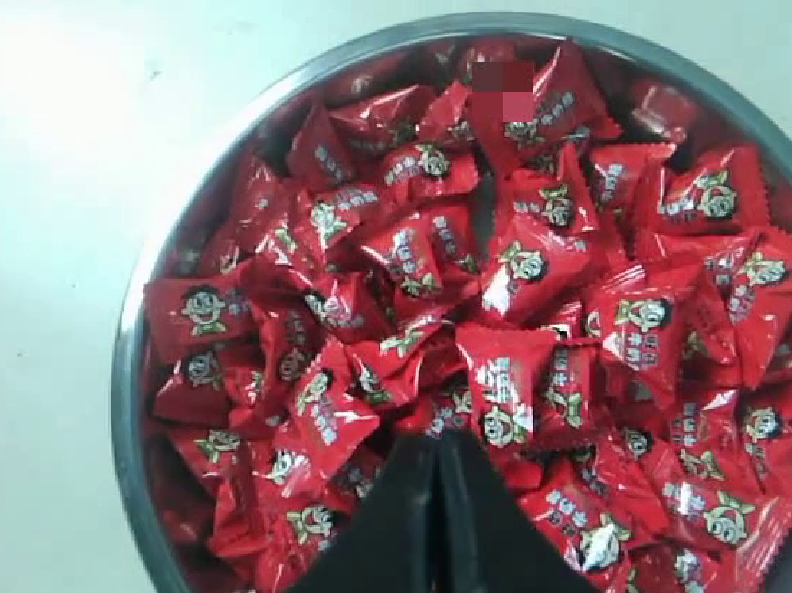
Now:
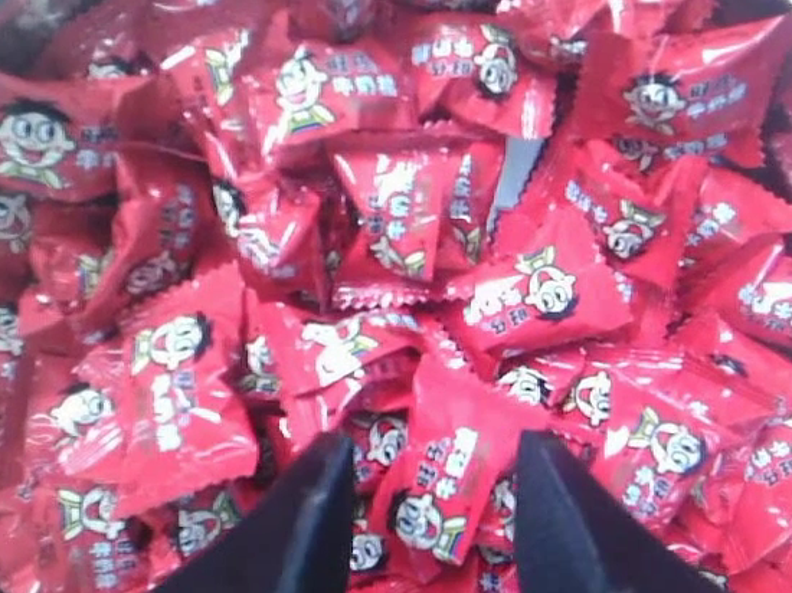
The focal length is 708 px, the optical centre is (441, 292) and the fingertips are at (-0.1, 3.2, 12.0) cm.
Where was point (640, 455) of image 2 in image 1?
[625, 328]
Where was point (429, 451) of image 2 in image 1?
[483, 379]
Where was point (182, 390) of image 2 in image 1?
[326, 407]
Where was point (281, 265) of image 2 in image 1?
[353, 316]
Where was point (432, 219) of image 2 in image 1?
[427, 252]
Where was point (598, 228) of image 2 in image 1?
[539, 216]
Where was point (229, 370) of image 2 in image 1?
[349, 388]
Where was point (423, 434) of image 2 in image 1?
[476, 373]
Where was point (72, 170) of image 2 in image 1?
[228, 318]
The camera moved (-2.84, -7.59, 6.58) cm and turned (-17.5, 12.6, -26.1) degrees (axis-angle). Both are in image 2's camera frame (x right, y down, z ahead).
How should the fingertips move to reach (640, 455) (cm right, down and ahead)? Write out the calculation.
Same point in image 1: (625, 328)
Lens distortion: small
With the camera's turn undone = (625, 328) rotated by (17.5, -12.6, 26.1) degrees = (486, 159)
Disparity in y = 159 - 455 = -296 px
Pixels from centre = 159 - 292 = -133 px
Depth = (focal length * move down - pixels from centre * move ahead) / disparity = (708 * (-7.59) - (-133) * 6.58) / (-296) = (-5373.72 - (-875.14)) / (-296) = -4498.58 / (-296) = 15.2 cm
Right of the camera = (x - centre x) * depth / focal length = (640 - 441) * 15.2 / 708 = 4.3 cm
Down from the camera = (y - centre y) * depth / focal length = (455 - 292) * 15.2 / 708 = 3.5 cm
Offset = (right, down, depth) - fingertips = (4.3, 3.5, 15.2) - (-0.1, 3.2, 12.0) = (4.4, 0.3, 3.2) cm
Between the fingers? no
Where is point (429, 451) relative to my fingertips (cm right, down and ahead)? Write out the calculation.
Same point in image 1: (483, 379)
Lens distortion: small
With the camera's turn undone = (483, 379) rotated by (17.5, -12.6, 26.1) degrees = (336, 141)
Disparity in y = 141 - 451 = -310 px
Pixels from centre = 141 - 292 = -151 px
Depth = (focal length * move down - pixels from centre * move ahead) / disparity = (708 * (-7.59) - (-151) * 6.58) / (-310) = (-5373.72 - (-993.58)) / (-310) = -4380.14 / (-310) = 14.1 cm
Right of the camera = (x - centre x) * depth / focal length = (429 - 441) * 14.1 / 708 = -0.2 cm
Down from the camera = (y - centre y) * depth / focal length = (451 - 292) * 14.1 / 708 = 3.2 cm
Offset = (right, down, depth) - fingertips = (-0.2, 3.2, 14.1) - (-0.1, 3.2, 12.0) = (-0.1, 0.0, 2.1) cm
Between the fingers? no
